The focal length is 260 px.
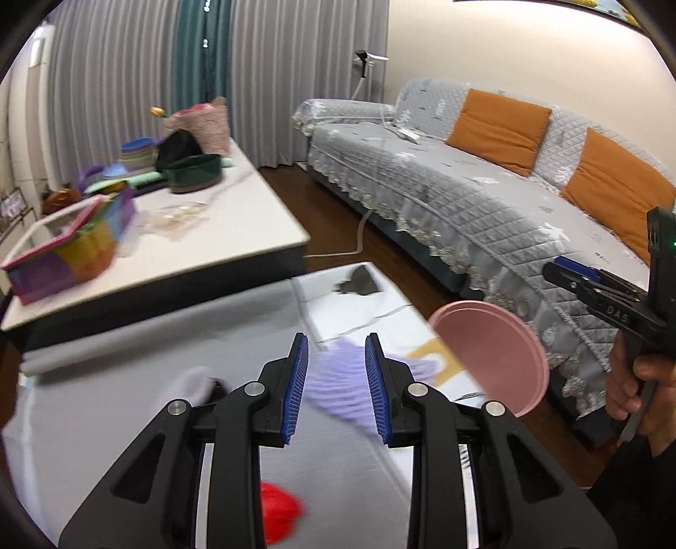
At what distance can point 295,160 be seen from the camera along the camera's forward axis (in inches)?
81.81

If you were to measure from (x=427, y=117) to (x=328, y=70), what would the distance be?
990 millimetres

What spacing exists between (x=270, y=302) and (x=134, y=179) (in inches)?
22.47

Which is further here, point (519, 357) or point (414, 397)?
point (519, 357)

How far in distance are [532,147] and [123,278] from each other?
1.416 m

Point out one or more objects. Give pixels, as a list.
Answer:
- purple foam net (338, 393)
- red wrapper (279, 511)
- low table (127, 406)

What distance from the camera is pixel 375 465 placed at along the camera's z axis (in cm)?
20.9

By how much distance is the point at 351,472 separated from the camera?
20.3cm

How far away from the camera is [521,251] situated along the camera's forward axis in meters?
0.531

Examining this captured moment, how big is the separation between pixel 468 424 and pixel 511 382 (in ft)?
1.628

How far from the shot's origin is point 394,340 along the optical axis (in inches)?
12.94

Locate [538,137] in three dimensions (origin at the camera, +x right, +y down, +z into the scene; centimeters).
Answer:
(91.1, -62.6, 79.3)

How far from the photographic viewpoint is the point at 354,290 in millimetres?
386

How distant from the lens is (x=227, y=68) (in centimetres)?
133.1

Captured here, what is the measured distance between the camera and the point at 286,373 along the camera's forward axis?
87 millimetres

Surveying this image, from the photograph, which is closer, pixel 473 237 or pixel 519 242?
pixel 519 242

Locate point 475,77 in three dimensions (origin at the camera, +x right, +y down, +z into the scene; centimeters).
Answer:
(83.5, -121.0, 107.7)

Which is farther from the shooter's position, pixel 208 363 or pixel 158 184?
pixel 158 184
